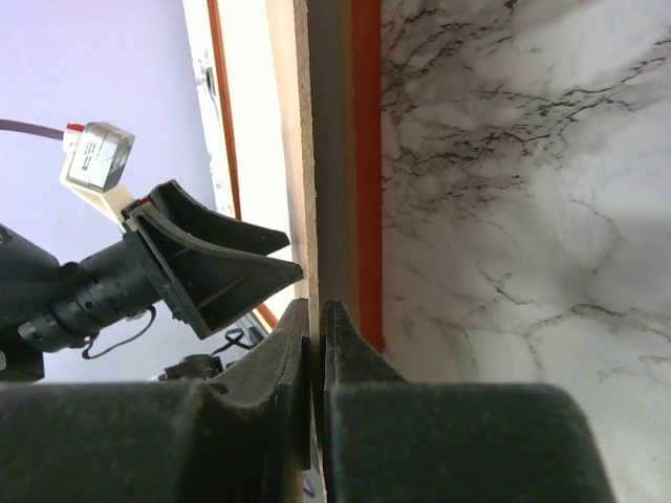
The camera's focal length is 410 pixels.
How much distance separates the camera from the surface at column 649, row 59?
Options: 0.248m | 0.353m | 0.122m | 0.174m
0.122m
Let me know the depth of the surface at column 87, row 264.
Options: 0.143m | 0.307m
0.307m
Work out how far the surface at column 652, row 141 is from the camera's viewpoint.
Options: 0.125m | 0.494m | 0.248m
0.125m
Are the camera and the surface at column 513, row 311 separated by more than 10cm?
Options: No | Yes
Yes
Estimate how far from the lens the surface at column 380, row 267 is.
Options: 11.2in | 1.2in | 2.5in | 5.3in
11.2in
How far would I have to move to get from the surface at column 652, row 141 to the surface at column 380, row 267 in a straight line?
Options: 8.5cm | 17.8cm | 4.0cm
17.8cm
